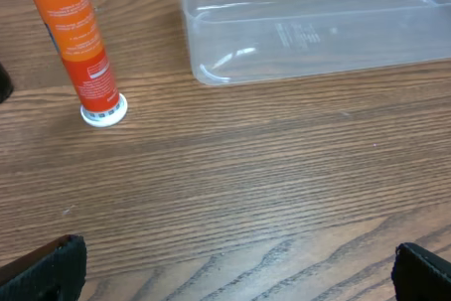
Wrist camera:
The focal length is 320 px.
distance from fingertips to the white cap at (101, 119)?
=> 7.1 in
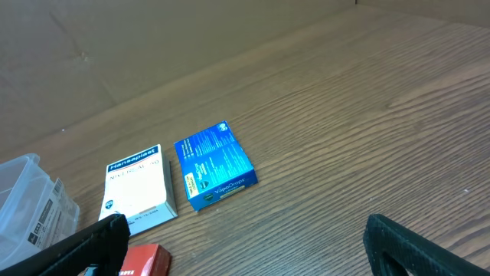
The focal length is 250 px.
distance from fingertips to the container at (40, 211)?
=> 11.2 in
